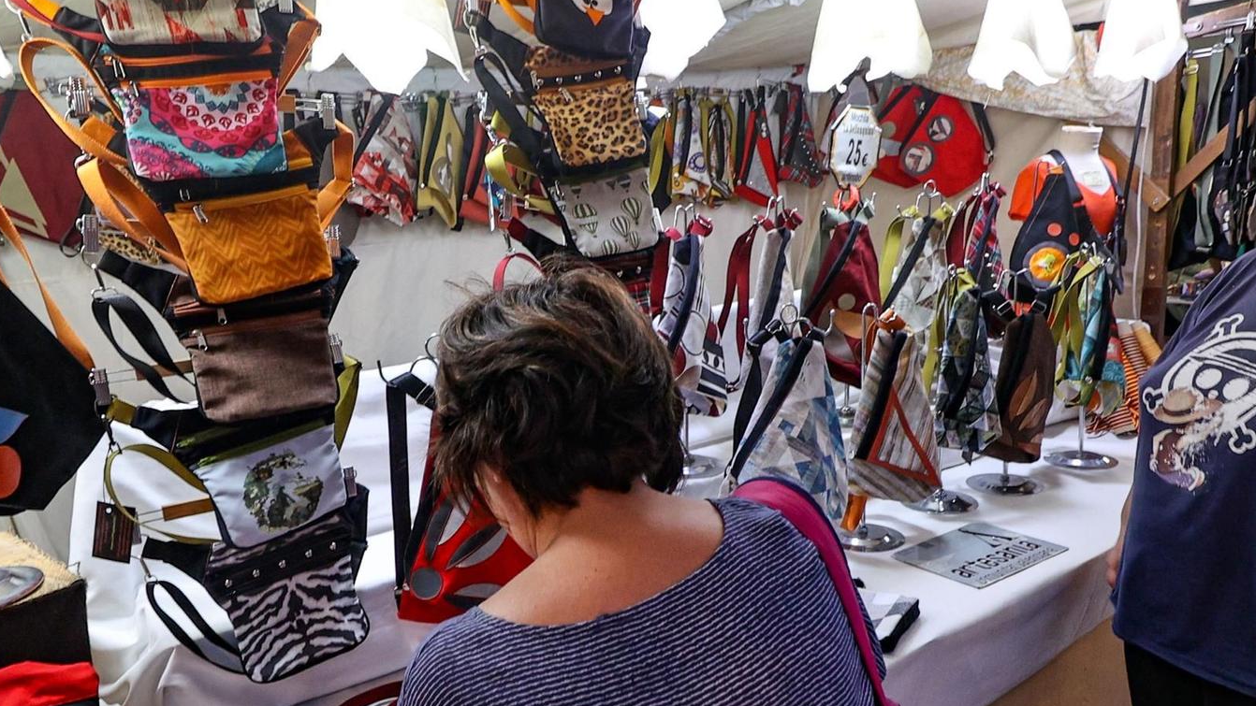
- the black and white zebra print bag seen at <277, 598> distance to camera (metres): 1.4
